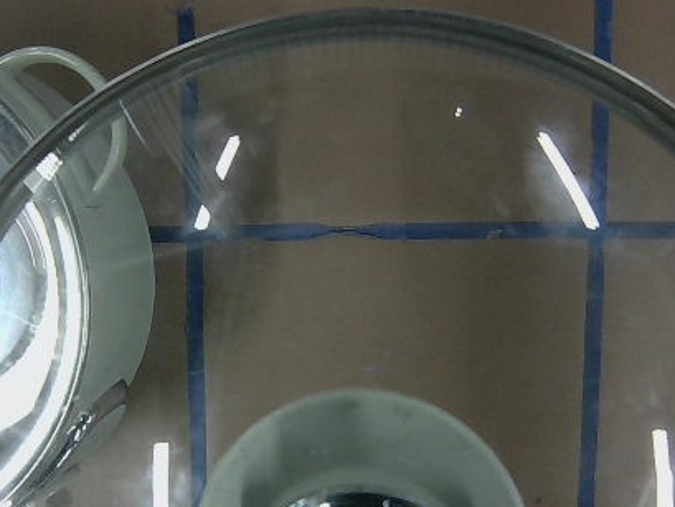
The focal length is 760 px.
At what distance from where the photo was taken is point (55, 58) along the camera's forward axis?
325mm

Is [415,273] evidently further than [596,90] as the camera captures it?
Yes

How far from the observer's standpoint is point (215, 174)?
17.12 inches

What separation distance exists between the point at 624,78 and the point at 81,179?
223 millimetres

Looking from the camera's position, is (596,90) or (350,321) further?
(350,321)

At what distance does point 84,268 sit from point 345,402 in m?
0.197

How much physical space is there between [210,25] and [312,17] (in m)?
0.267

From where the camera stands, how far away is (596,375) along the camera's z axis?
460 mm

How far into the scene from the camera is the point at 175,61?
0.638 ft

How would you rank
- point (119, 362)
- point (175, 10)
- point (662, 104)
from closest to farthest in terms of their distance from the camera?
1. point (662, 104)
2. point (119, 362)
3. point (175, 10)

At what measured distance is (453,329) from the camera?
456 millimetres

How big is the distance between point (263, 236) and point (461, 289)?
121 millimetres

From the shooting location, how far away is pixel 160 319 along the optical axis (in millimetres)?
452

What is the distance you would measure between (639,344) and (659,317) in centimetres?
1.9

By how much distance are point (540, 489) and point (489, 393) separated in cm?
6.8

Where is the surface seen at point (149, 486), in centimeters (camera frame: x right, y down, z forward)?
(-11.5, 14.3, 46.0)

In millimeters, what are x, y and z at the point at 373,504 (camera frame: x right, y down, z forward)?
(7, 46, 140)

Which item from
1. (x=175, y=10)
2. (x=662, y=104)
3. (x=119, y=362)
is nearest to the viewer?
(x=662, y=104)

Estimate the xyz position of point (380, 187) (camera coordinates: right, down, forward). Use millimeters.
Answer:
(25, -38, 448)

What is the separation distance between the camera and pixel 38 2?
43.8cm

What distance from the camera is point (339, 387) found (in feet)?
1.505

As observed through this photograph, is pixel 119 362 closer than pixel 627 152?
Yes

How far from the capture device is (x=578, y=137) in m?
0.445
